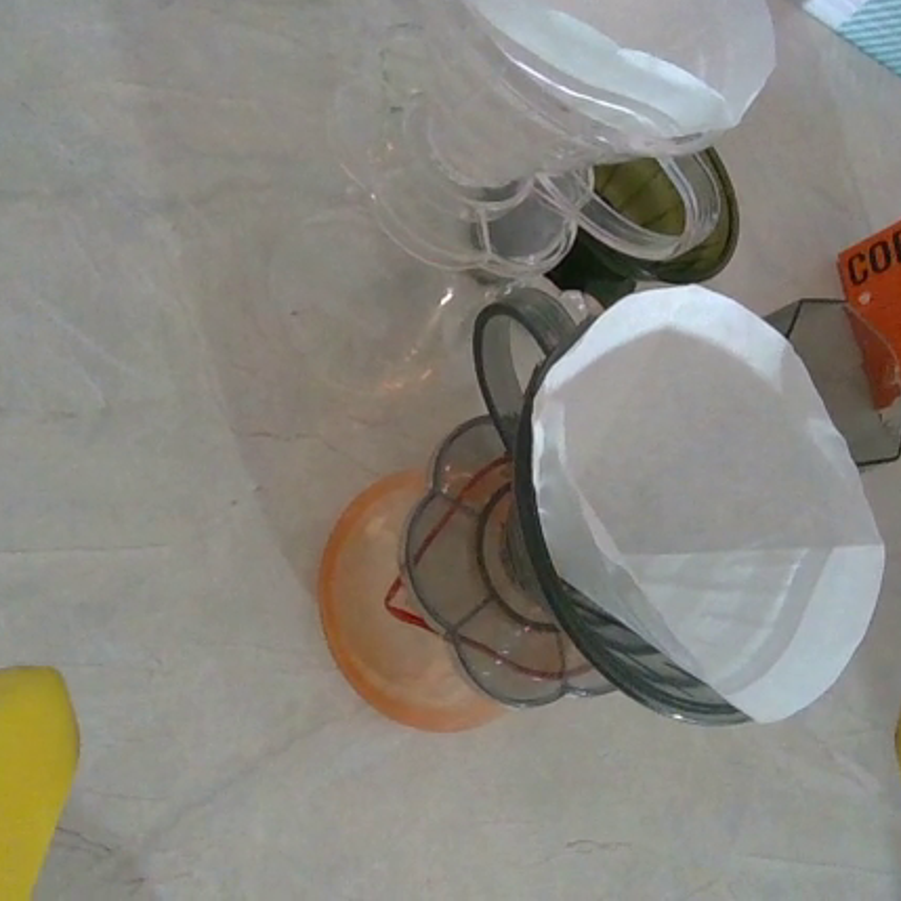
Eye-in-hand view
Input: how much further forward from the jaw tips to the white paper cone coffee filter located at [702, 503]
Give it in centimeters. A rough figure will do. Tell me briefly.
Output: 13 centimeters from the fingertips.
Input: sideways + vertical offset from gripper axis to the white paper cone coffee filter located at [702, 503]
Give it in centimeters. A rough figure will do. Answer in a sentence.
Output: Shift 6 centimeters to the right and 6 centimeters down.
